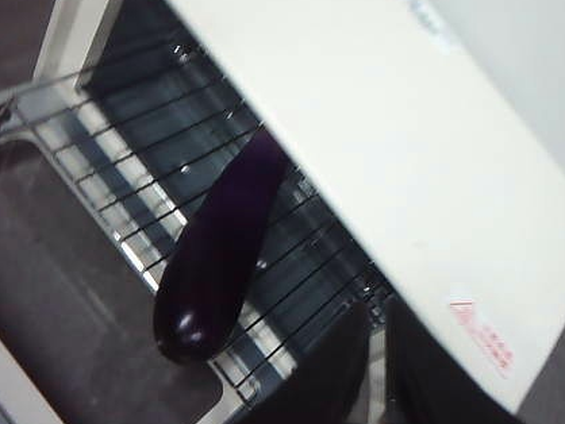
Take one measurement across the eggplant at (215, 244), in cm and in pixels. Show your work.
True size ≈ 4.8 cm
Opposite edges: (183, 233), (256, 258)
Size in the image = √((256 - 183)² + (258 - 233)²) = 77 px
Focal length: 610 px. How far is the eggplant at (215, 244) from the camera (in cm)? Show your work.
Depth = focal length × true size / size in the image = 610 × 4.8 / 77 = 38.0 cm
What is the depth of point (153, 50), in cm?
46.8
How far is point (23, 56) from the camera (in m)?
0.483
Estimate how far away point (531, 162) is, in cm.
44.5
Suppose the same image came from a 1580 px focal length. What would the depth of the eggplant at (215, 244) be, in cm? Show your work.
Depth = focal length × true size / size in the image = 1580 × 4.8 / 77 = 98.5 cm
